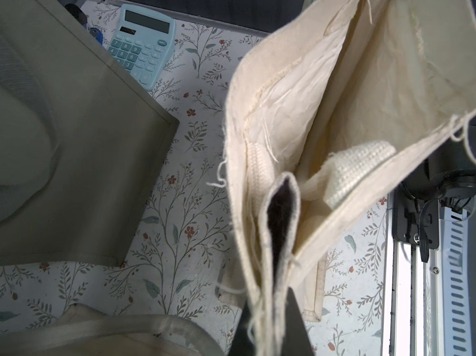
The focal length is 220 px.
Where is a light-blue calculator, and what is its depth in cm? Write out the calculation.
Location: (141, 49)
Edges: (113, 39), (170, 56)
Apparent size = √((170 − 113)² + (56 − 39)²) = 59 px
Real size ≈ 12.2 cm
Distance from the camera = focal length × real size ÷ apparent size = 220 × 12.2 ÷ 59 = 45.5 cm
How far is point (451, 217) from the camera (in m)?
0.375
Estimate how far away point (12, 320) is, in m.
0.305
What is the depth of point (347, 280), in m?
0.340
